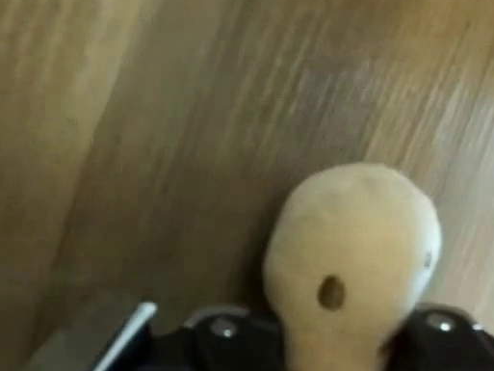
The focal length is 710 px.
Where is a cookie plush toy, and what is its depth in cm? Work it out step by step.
Location: (354, 243)
Edge pixels: (266, 250), (408, 315)
Span in the image = sqrt((408 - 266)**2 + (315 - 250)**2) = 156 px
Real span ~ 3.2 cm
Depth = focal length * real span / span in the image = 710 * 3.2 / 156 = 14.6 cm
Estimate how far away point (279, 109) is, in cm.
15.3
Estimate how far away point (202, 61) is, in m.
0.140
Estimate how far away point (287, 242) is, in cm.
14.6
